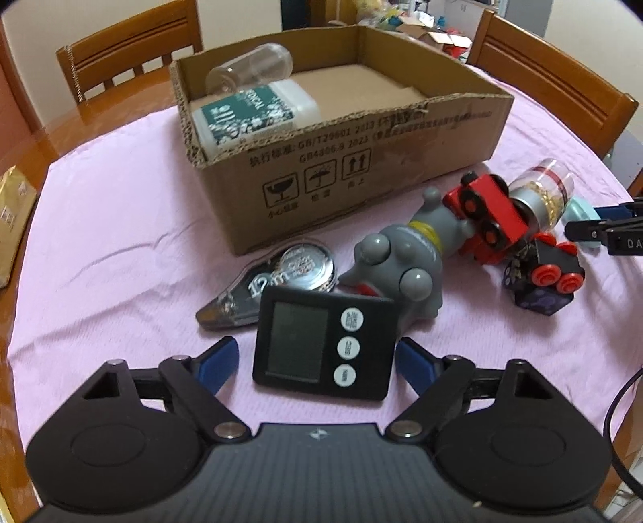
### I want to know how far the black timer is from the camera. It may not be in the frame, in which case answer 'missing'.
14.3 cm

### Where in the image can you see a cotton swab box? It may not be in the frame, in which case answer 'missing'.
missing

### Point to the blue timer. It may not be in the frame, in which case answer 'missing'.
missing

